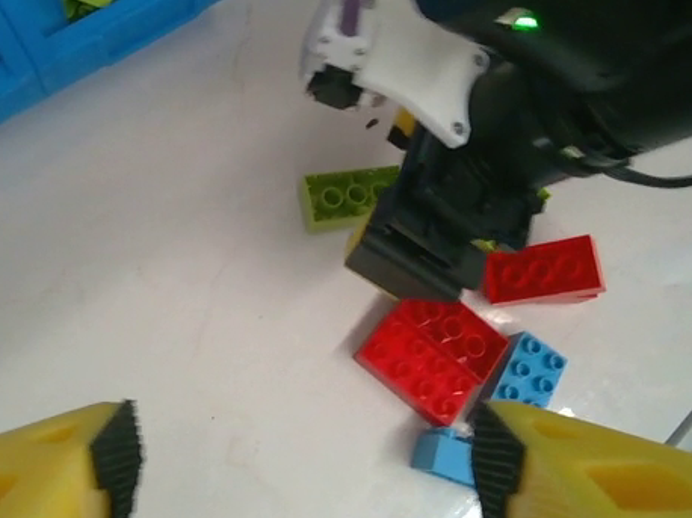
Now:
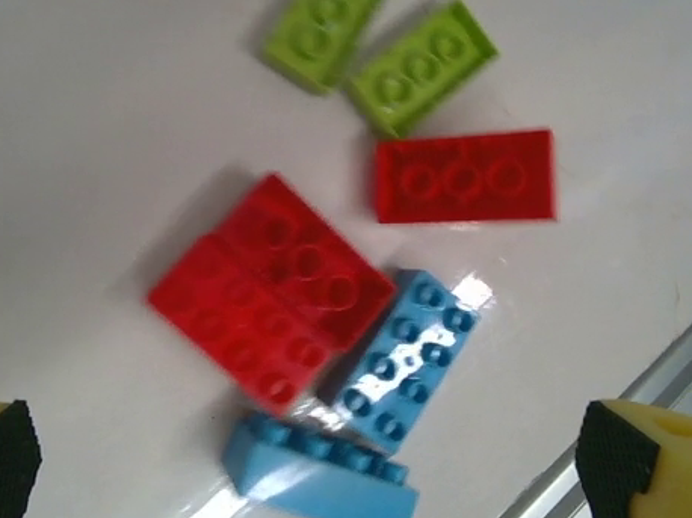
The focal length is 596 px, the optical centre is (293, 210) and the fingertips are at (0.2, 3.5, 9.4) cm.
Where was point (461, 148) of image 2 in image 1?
[536, 253]
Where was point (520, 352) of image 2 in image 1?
[602, 387]
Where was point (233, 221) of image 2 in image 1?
[405, 304]
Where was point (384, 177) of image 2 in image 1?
[491, 276]
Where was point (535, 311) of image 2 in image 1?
[607, 359]
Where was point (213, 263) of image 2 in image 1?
[397, 328]
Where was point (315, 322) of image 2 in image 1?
[462, 364]
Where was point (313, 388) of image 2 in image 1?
[467, 407]
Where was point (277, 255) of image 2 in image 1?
[433, 324]
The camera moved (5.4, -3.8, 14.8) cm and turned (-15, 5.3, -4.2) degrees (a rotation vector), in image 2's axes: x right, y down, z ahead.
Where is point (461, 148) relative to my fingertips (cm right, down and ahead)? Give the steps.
Match in image 1: (536, 253)
Lens distortion: small
Corrected for the turn = (536, 253) rotated by (15, -5.3, 4.2) degrees = (478, 112)
Parallax in y = 112 - 148 = -36 px
Pixels from centre = 112 - 210 = -98 px
Depth = (focal length * move down - pixels from centre * move ahead) / parallax = (596 * (-3.8) - (-98) * 14.8) / (-36) = (-2264.8 - (-1450.4)) / (-36) = -814.4 / (-36) = 22.6 cm
Right of the camera = (x - centre x) * depth / focal length = (461 - 293) * 22.6 / 596 = 6.4 cm
Down from the camera = (y - centre y) * depth / focal length = (148 - 210) * 22.6 / 596 = -2.4 cm
Offset = (right, down, depth) - fingertips = (6.4, -2.4, 22.6) - (0.2, 3.5, 9.4) = (6.2, -5.9, 13.2) cm
Between the fingers? no
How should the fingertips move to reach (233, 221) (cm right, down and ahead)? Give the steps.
Match in image 1: (405, 304)
Lens distortion: small
Corrected for the turn = (405, 304) rotated by (15, -5.3, 4.2) degrees = (346, 153)
Parallax in x = 346 - 233 = 113 px
Pixels from centre = 346 - 293 = 53 px
Depth = (focal length * move right - pixels from centre * move ahead) / parallax = (596 * 5.4 - 53 * 14.8) / 113 = (3218.4 - 784.4) / 113 = 2434 / 113 = 21.5 cm
Right of the camera = (x - centre x) * depth / focal length = (233 - 293) * 21.5 / 596 = -2.2 cm
Down from the camera = (y - centre y) * depth / focal length = (221 - 210) * 21.5 / 596 = 0.4 cm
Offset = (right, down, depth) - fingertips = (-2.2, 0.4, 21.5) - (0.2, 3.5, 9.4) = (-2.4, -3.1, 12.1) cm
Between the fingers? no
